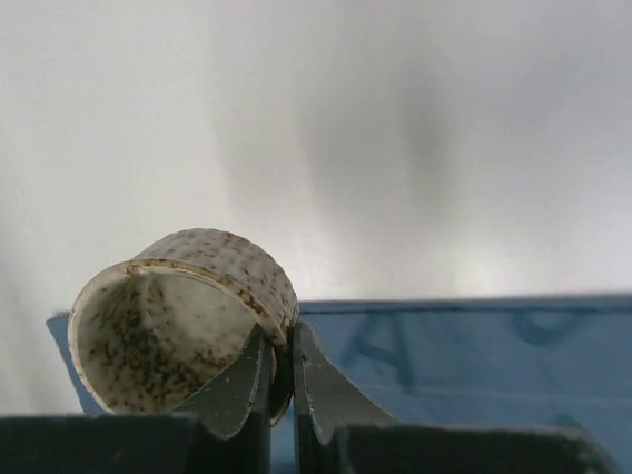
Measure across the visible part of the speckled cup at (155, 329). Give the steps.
True size ~ 7.3 cm
Endpoints: (75, 369), (280, 268)
Size in pixels = sqrt((280 - 75)**2 + (369 - 268)**2) = 229 px
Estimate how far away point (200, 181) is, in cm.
29.2
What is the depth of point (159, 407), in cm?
15.4
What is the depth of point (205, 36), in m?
0.258
